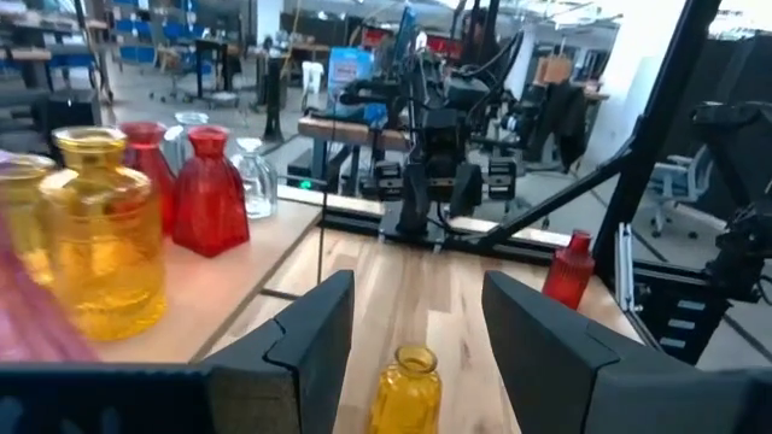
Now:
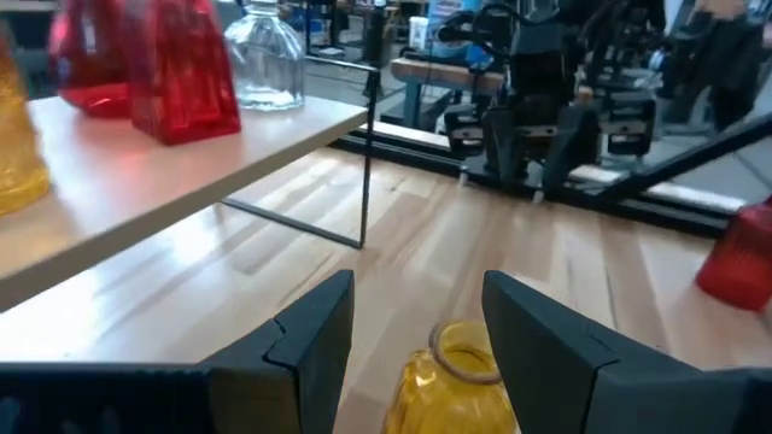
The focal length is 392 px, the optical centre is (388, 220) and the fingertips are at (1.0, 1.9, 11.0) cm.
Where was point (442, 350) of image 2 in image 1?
[403, 360]
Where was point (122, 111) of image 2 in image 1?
[165, 232]
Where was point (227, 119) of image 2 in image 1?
[243, 234]
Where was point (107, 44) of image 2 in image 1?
[160, 191]
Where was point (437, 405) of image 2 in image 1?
[402, 390]
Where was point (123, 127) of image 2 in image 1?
[169, 243]
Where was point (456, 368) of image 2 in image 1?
[411, 368]
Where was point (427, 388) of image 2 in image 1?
[396, 382]
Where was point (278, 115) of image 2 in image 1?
[264, 219]
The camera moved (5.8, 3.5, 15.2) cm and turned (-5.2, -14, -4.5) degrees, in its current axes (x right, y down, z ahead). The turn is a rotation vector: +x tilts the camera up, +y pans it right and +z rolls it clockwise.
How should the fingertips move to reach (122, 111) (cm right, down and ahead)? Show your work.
Same point in image 1: (165, 232)
Lens distortion: small
Corrected for the turn = (165, 232) rotated by (5.2, 14, 4.5) degrees = (279, 184)
Parallax in x = 279 − 122 = 157 px
Pixels from centre = 279 − 388 = -109 px
Depth = (focal length × move right − pixels from centre × move ahead) ÷ parallax = (392 × 5.8 − (-109) × 15.2) ÷ 157 = (2273.6 − (-1656.8)) ÷ 157 = 3930.4 ÷ 157 = 25.0 cm
Right of the camera ≈ -17.2 cm
Down from the camera ≈ -7.0 cm
From the fingertips = (right, down, depth) − fingertips = (-17.2, -7.0, 25.0) − (1.0, 1.9, 11.0) = (-18.2, -8.9, 14.0) cm
Is that point where the fingertips would close? no
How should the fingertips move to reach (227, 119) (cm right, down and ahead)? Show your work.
Same point in image 1: (243, 234)
Lens distortion: small
Corrected for the turn = (243, 234) rotated by (5.2, 14, 4.5) degrees = (345, 191)
Parallax in x = 345 − 227 = 118 px
Pixels from centre = 345 − 388 = -43 px
Depth = (focal length × move right − pixels from centre × move ahead) ÷ parallax = (392 × 5.8 − (-43) × 15.2) ÷ 118 = (2273.6 − (-653.6)) ÷ 118 = 2927.2 ÷ 118 = 24.8 cm
Right of the camera = (x − centre x) × depth ÷ focal length = (227 − 388) × 24.8 ÷ 392 = -10.2 cm
Down from the camera = (y − centre y) × depth ÷ focal length = (119 − 220) × 24.8 ÷ 392 = -6.4 cm
From the fingertips = (right, down, depth) − fingertips = (-10.2, -6.4, 24.8) − (1.0, 1.9, 11.0) = (-11.2, -8.3, 13.8) cm
Is that point where the fingertips would close? no
